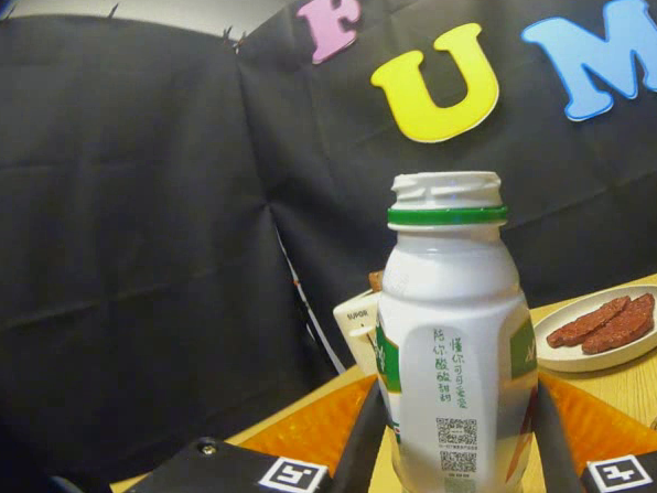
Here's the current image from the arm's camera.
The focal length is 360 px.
Going straight from the spot at (504, 477) to the uncapped juice bottle located at (454, 355) covers 6.6 centimeters.
Going straight from the spot at (494, 205) to the spot at (280, 233) covers 97.9 centimeters.
The depth of the spot at (482, 247) is 9.5 centimeters.
Going straight from the spot at (171, 255) to the spot at (449, 20) covers 95.3 centimeters.
The z-distance from the camera to the uncapped juice bottle located at (454, 355) is 9.3 centimeters.
The picture puts the spot at (395, 41) at a depth of 82.5 centimeters.
